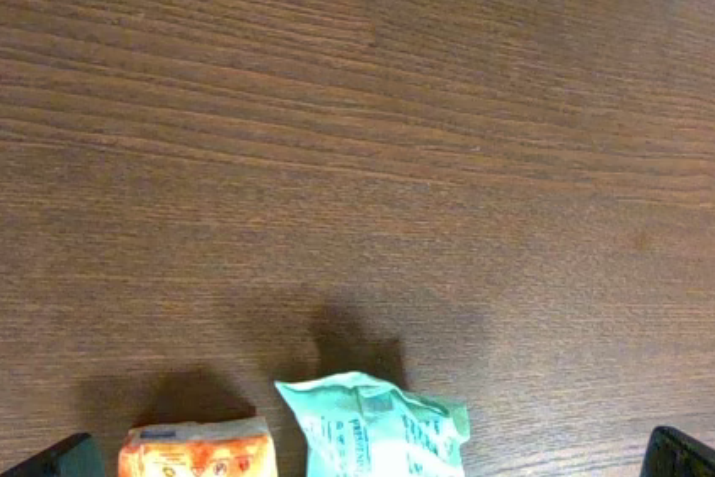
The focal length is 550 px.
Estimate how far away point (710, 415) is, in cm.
31.1
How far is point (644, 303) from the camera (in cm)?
28.6
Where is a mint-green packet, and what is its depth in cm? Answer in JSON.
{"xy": [384, 433], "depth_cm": 19.2}
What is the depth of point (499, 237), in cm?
25.1
